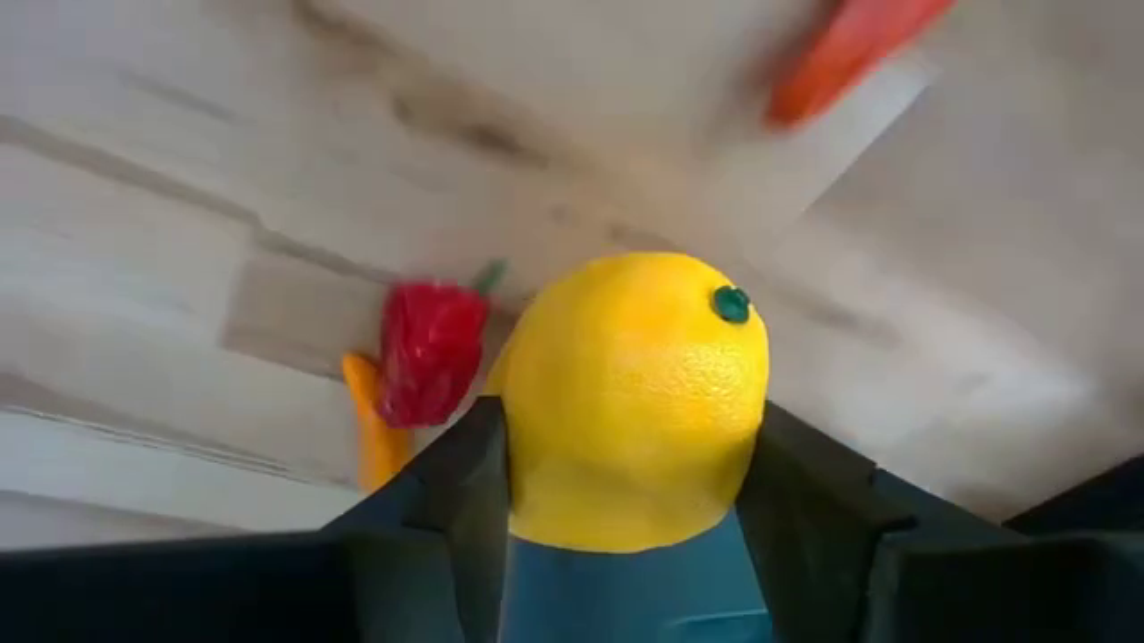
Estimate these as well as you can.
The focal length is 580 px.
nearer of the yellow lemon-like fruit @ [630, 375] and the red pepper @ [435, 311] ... yellow lemon-like fruit
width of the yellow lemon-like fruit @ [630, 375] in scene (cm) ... 4.2
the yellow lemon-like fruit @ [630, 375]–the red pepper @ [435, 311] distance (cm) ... 5.3
